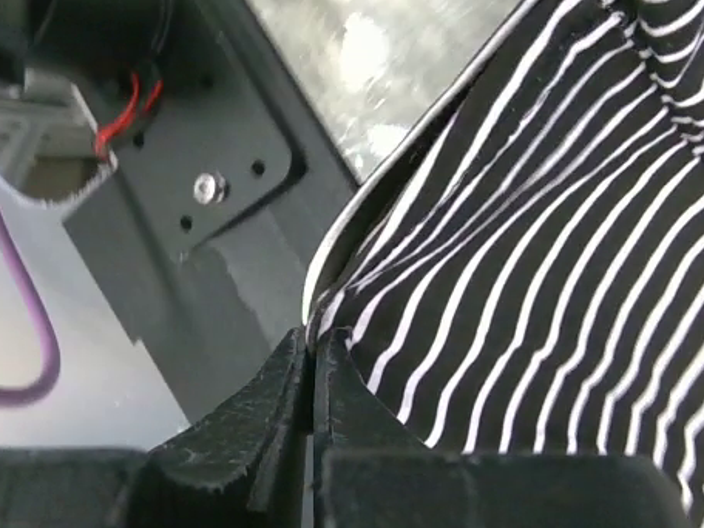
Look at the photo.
Question: Which lies at the greater depth: the spot at [252, 206] or the spot at [338, 362]?
[a] the spot at [338, 362]
[b] the spot at [252, 206]
Answer: [b] the spot at [252, 206]

Question: I need the actual distance from the spot at [542, 253] to the spot at [624, 377], not the on-screen one.
[a] 3.4cm
[b] 5.0cm
Answer: [b] 5.0cm

Question: What's the depth of the spot at [542, 253] in this frame?
[a] 19.1cm
[b] 116.0cm
[c] 63.6cm
[d] 34.9cm
Answer: [a] 19.1cm

